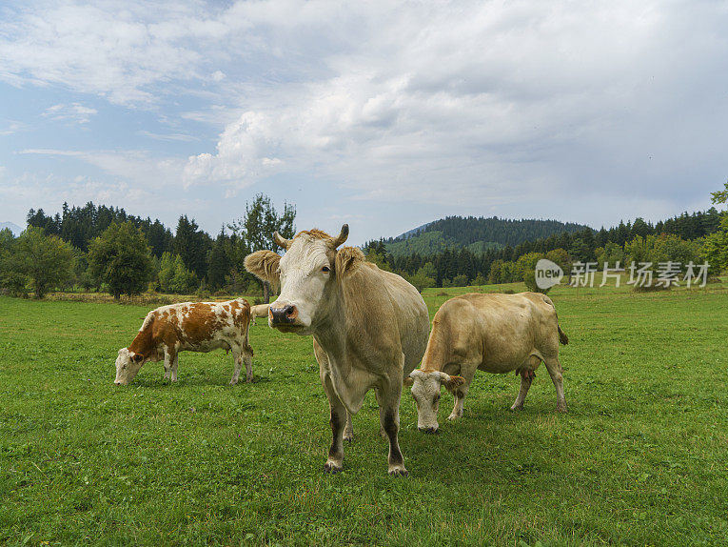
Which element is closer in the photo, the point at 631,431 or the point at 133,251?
the point at 631,431

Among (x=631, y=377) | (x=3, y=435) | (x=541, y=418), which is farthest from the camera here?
(x=631, y=377)

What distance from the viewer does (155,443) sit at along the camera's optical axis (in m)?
6.94

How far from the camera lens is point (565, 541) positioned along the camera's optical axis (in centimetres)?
423

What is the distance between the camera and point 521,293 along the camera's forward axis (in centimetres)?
1097

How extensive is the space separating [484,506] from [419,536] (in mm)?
1146

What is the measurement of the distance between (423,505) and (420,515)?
257 millimetres

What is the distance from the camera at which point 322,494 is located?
17.2 ft

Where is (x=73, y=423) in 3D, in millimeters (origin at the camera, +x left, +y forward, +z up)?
(5673, 7951, -2934)

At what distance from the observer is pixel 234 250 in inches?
2215

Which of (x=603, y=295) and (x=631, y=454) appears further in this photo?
(x=603, y=295)

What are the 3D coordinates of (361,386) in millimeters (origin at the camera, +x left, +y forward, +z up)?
(42, 5878, -1637)

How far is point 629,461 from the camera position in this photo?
258 inches

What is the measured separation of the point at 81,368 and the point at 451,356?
1329 centimetres

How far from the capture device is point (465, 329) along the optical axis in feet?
28.4

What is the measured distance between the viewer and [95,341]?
2115cm

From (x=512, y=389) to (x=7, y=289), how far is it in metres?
72.2

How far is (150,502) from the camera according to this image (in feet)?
16.3

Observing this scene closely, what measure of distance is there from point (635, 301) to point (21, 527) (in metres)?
52.5

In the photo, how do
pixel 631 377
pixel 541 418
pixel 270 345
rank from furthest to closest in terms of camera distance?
pixel 270 345 > pixel 631 377 > pixel 541 418

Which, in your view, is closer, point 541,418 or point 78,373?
point 541,418

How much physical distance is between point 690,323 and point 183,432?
100ft

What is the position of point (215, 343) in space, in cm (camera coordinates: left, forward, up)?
(481, 1316, -227)
